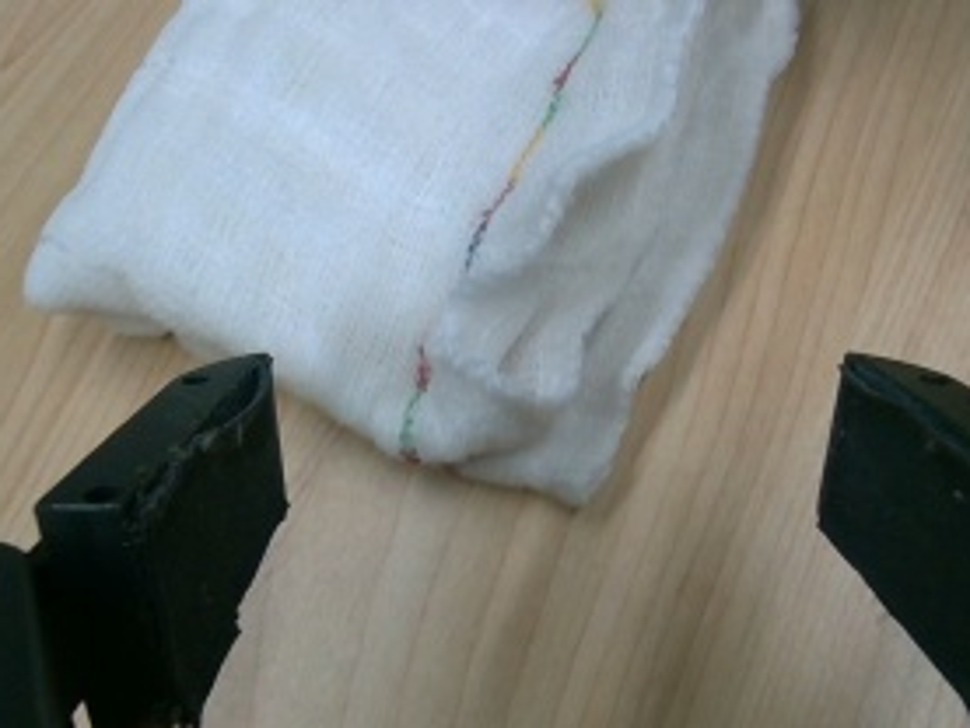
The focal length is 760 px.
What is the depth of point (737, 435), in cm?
14.6
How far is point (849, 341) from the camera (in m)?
0.148
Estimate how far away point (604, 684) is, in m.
0.134
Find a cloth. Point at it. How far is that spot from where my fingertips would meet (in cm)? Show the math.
Where the fingertips would meet: at (568, 434), depth ~ 11.2 cm
Cloth: at (404, 194), depth ~ 14.8 cm
Forward = object depth - fingertip depth = 14.8 - 11.2 = 3.6 cm
Right of the fingertips ~ -2.9 cm
Down from the fingertips ~ -4.6 cm
Distance = sqrt(forward**2 + right**2 + down**2) = sqrt(3.6**2 + (-2.9)**2 + (-4.6)**2) = 6.5 cm
